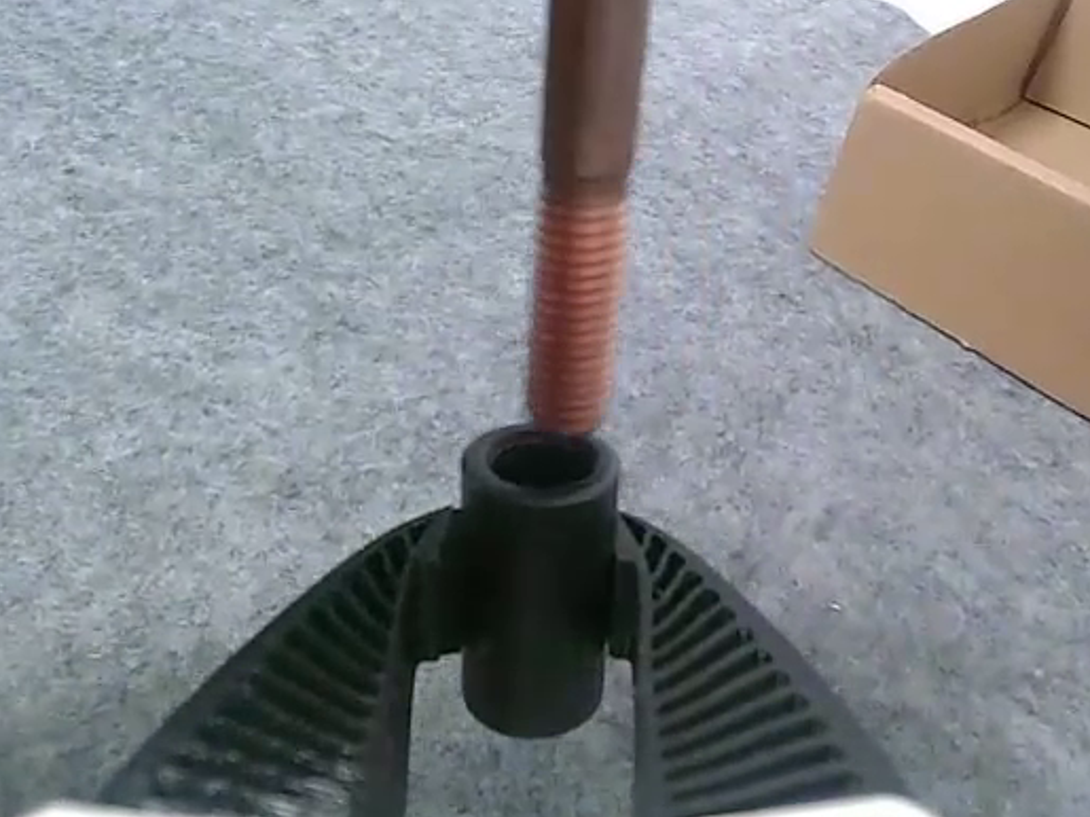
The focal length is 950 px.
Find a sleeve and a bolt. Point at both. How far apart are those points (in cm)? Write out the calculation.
Sleeve: pixel (530, 606), depth ≈ 11.8 cm
Bolt: pixel (587, 216), depth ≈ 10.4 cm
Difference across the image ≈ 4.6 cm
Depth difference = 11.8 - 10.4 = 1.4 cm
Straight-line distance = sqrt(difference across the image^2 + depth difference^2) = sqrt(4.6^2 + 1.4^2) = 4.8 cm
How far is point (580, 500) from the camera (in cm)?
11.2
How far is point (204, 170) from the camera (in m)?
0.343
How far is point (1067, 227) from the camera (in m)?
0.279
